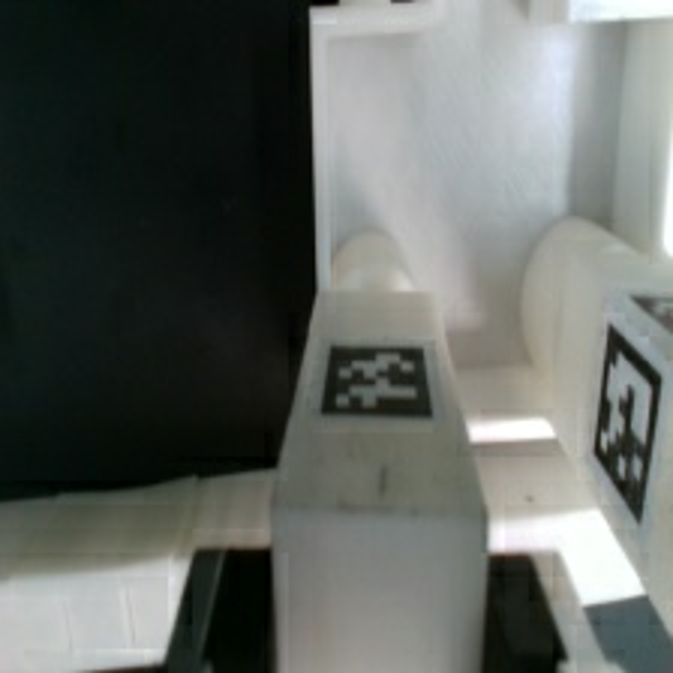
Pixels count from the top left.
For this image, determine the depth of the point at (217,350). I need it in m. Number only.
0.166
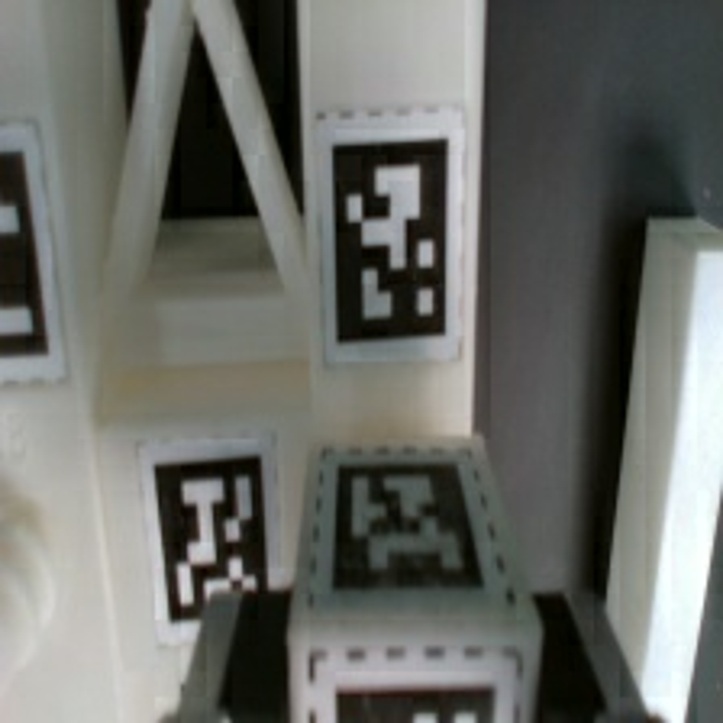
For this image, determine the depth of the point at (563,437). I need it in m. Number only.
0.211
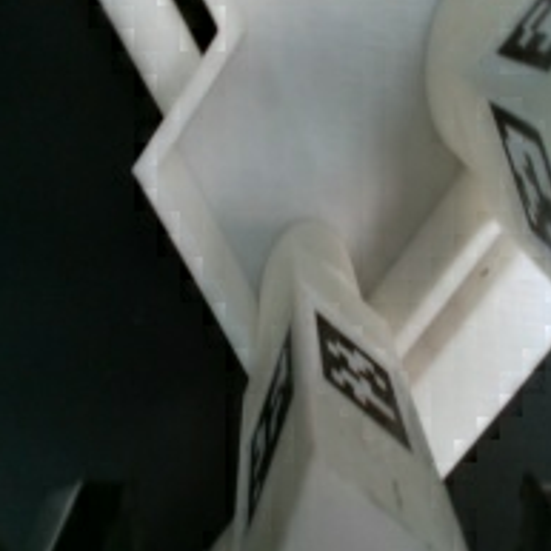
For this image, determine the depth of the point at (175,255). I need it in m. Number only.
0.152
